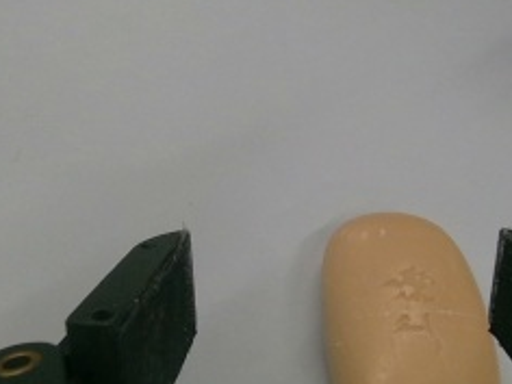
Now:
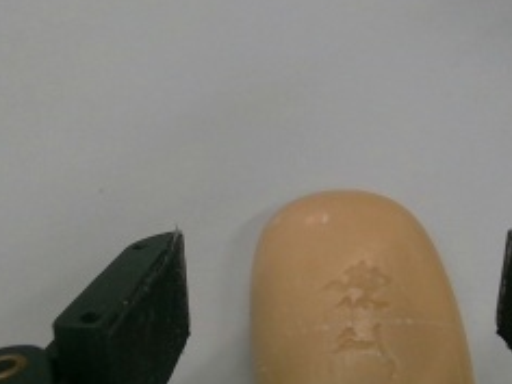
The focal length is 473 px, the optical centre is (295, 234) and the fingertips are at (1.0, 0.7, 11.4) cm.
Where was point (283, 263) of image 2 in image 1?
[350, 265]
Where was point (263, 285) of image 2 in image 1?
[334, 281]
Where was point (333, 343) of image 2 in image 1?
[393, 325]
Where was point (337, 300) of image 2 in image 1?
[395, 293]
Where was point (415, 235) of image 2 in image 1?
[451, 248]
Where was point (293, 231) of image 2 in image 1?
[357, 240]
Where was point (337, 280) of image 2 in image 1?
[394, 279]
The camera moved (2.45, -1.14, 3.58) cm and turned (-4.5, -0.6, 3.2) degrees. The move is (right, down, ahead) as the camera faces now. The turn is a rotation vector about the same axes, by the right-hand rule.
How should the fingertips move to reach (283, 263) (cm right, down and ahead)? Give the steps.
Same point in image 1: (350, 265)
Lens distortion: small
With the camera's turn undone = (350, 265) rotated by (4.5, 0.6, -3.2) degrees = (356, 225)
Disparity in x = 356 - 283 = 73 px
Pixels from centre = 356 - 295 = 61 px
Depth = (focal length × move right - pixels from centre × move ahead) / disparity = (473 × 2.45 - 61 × 3.58) / 73 = (1158.85 - 218.38) / 73 = 940.47 / 73 = 12.9 cm
Right of the camera = (x - centre x) × depth / focal length = (283 - 295) × 12.9 / 473 = -0.3 cm
Down from the camera = (y - centre y) × depth / focal length = (263 - 234) × 12.9 / 473 = 0.8 cm
From the fingertips = (right, down, depth) - fingertips = (-0.3, 0.8, 12.9) - (1.0, 0.7, 11.4) = (-1.3, 0.1, 1.5) cm
Between the fingers? maybe
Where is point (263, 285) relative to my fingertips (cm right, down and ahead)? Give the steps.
Same point in image 1: (334, 281)
Lens distortion: small
With the camera's turn undone = (334, 281) rotated by (4.5, 0.6, -3.2) degrees = (340, 241)
Disparity in x = 340 - 263 = 77 px
Pixels from centre = 340 - 295 = 45 px
Depth = (focal length × move right - pixels from centre × move ahead) / disparity = (473 × 2.45 - 45 × 3.58) / 77 = (1158.85 - 161.1) / 77 = 997.75 / 77 = 13.0 cm
Right of the camera = (x - centre x) × depth / focal length = (263 - 295) × 13.0 / 473 = -0.9 cm
Down from the camera = (y - centre y) × depth / focal length = (285 - 234) × 13.0 / 473 = 1.4 cm
From the fingertips = (right, down, depth) - fingertips = (-0.9, 1.4, 13.0) - (1.0, 0.7, 11.4) = (-1.9, 0.7, 1.6) cm
Between the fingers? maybe
